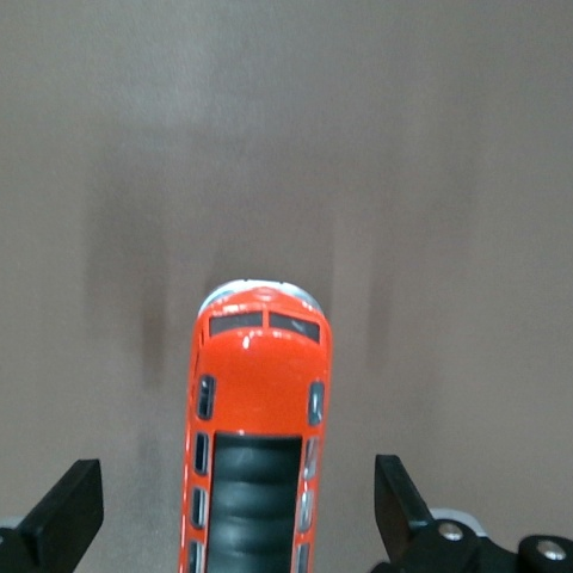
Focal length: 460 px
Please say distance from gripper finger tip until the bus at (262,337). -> 0.057 m
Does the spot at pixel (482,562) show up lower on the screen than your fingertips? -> yes
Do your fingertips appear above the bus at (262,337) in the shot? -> no
